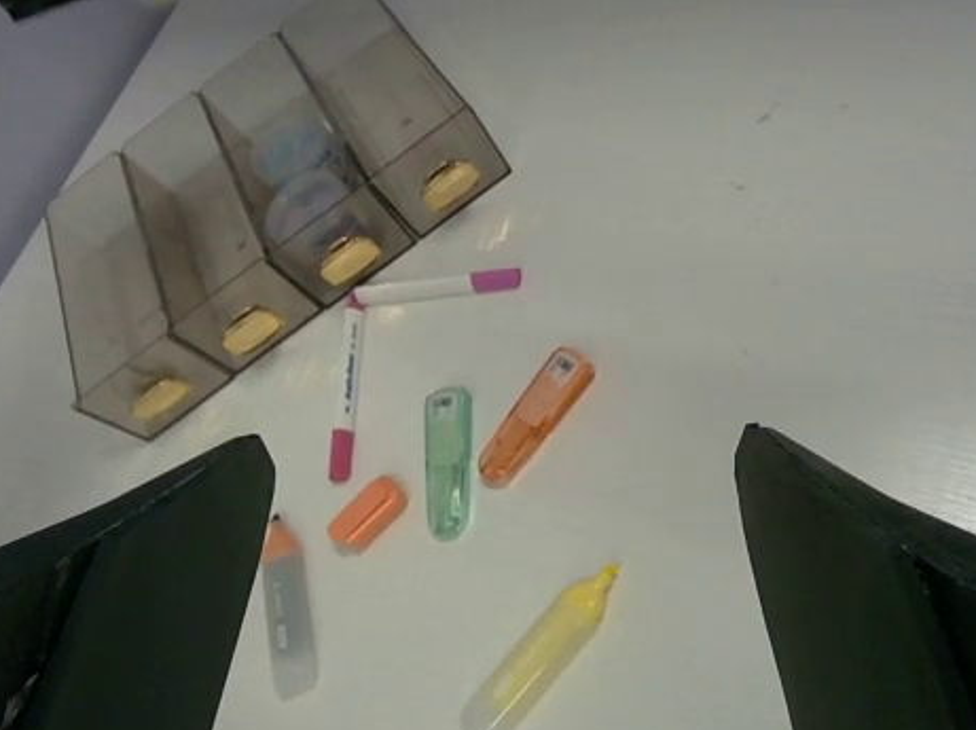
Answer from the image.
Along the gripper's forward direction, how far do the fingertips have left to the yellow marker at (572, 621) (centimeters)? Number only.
7.1

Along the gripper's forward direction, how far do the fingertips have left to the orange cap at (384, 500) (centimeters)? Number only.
15.0

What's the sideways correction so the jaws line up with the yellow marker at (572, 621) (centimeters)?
2.5 right

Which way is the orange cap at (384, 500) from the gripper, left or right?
left

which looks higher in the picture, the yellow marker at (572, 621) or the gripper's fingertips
the gripper's fingertips

